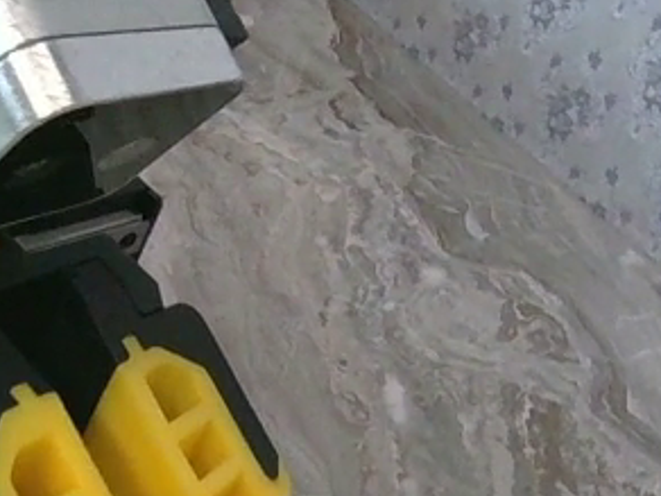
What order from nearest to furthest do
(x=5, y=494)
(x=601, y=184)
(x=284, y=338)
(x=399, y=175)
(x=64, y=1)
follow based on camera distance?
(x=64, y=1), (x=5, y=494), (x=284, y=338), (x=399, y=175), (x=601, y=184)

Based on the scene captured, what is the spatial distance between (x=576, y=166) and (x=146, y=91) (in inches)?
25.15

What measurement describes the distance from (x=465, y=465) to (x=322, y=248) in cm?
16.5

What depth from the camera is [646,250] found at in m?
0.68

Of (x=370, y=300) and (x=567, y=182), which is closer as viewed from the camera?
(x=370, y=300)

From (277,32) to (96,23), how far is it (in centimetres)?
67.0

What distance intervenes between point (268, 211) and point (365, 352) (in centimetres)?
12.3

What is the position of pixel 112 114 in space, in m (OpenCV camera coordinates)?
(-0.031, -0.019, 0.123)

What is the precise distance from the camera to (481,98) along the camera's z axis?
775 mm

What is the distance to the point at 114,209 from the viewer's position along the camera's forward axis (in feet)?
0.64

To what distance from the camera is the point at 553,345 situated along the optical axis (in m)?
0.55

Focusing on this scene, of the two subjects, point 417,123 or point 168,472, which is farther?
point 417,123

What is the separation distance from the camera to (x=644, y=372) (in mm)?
553

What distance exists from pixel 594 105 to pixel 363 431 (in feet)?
1.17

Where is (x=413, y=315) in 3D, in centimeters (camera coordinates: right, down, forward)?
(4.7, 4.0, 53.3)

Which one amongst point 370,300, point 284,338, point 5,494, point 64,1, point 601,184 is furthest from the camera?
point 601,184

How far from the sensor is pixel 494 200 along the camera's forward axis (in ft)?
2.13

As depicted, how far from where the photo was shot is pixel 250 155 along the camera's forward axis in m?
0.61

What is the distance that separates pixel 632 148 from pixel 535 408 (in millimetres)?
255

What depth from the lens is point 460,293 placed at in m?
0.56

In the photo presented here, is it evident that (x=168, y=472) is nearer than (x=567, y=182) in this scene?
Yes

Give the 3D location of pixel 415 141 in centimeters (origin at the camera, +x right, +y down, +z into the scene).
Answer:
(6.2, -8.1, 68.5)

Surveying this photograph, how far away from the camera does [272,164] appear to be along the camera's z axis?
0.61 m
